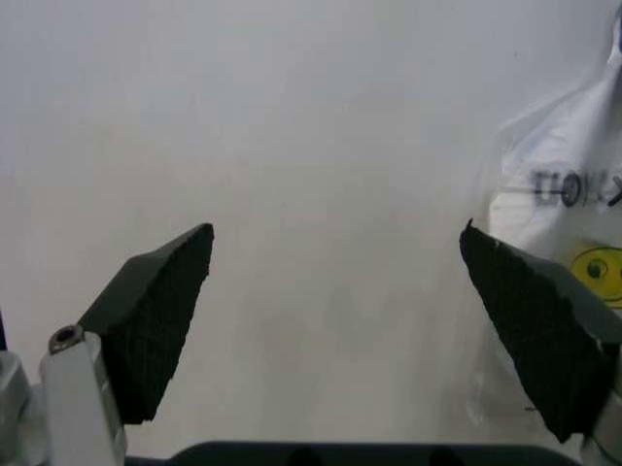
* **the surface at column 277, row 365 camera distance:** 46.3 centimeters.
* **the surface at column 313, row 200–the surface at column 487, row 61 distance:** 24.5 centimeters.
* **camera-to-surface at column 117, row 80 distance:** 37.1 centimeters.
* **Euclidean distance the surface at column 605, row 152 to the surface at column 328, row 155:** 33.4 centimeters.
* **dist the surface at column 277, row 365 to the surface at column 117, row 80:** 34.7 centimeters.
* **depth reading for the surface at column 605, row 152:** 38.0 centimeters.
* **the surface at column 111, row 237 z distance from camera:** 41.3 centimeters.
